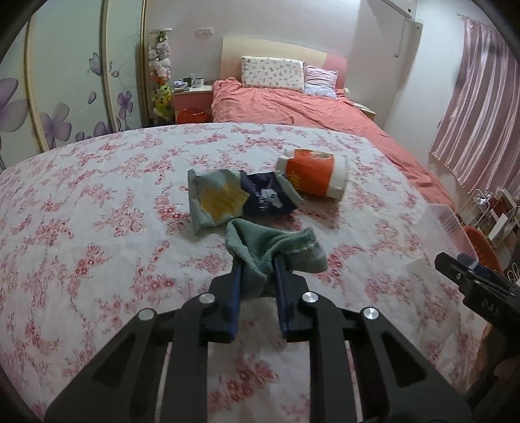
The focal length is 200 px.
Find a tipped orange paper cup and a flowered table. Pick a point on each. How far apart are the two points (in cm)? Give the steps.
Tipped orange paper cup: at (314, 176), depth ~ 20.9 cm
Flowered table: at (97, 202), depth ~ 18.1 cm
Gap across the image ~ 25.4 cm
Depth gap = 20.9 - 18.1 = 2.8 cm
Total distance = sqrt(gap across the image**2 + depth gap**2) = sqrt(25.4**2 + 2.8**2) = 25.6 cm
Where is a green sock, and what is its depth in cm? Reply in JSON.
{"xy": [276, 249], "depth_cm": 11.4}
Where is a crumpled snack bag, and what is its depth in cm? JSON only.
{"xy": [240, 198], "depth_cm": 17.3}
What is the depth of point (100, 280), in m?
0.123
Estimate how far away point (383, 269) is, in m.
0.169
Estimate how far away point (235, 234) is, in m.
0.121
